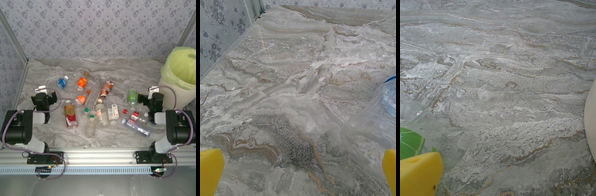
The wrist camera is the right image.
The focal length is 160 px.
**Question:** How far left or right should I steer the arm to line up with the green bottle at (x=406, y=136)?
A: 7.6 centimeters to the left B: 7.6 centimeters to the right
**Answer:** A: 7.6 centimeters to the left

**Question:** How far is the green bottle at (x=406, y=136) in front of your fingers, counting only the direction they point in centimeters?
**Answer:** 1.5 centimeters

